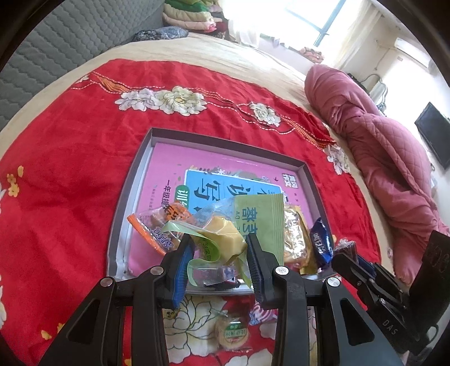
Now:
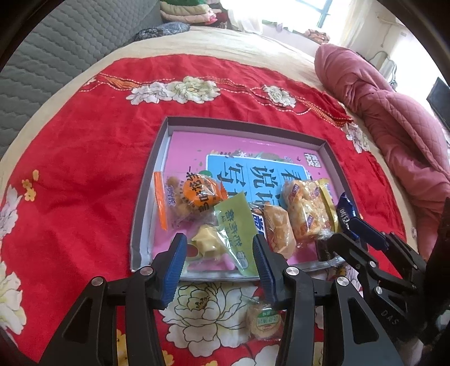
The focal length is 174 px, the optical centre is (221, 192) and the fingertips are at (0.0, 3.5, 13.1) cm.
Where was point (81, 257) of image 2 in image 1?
[60, 259]
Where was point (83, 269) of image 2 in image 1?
[62, 272]
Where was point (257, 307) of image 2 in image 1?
[225, 320]
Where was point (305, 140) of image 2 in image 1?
[284, 161]
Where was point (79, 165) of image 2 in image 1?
[63, 167]
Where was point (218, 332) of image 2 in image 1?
[188, 341]
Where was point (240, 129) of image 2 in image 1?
[221, 146]
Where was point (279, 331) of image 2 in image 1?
[247, 343]
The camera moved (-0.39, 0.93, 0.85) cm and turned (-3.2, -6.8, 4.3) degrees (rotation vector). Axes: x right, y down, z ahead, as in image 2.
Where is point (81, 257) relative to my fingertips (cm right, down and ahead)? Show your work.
Same point in image 1: (60, 259)
Lens distortion: too large to triangulate
Depth ≈ 13.2 cm
Right of the camera ≈ -15.2 cm
Down from the camera ≈ 6.9 cm
Offset = (right, down, depth) - fingertips = (-15.2, 6.9, 13.2) - (0.0, 3.5, 13.1) = (-15.2, 3.4, 0.1) cm
If I closed now, would that point be between the fingertips? no
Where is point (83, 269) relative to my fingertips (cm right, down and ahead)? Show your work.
Same point in image 1: (62, 272)
Lens distortion: too large to triangulate
Depth ≈ 12.2 cm
Right of the camera ≈ -14.0 cm
Down from the camera ≈ 7.8 cm
Offset = (right, down, depth) - fingertips = (-14.0, 7.8, 12.2) - (0.0, 3.5, 13.1) = (-14.0, 4.3, -0.9) cm
If I closed now, would that point be between the fingertips? no
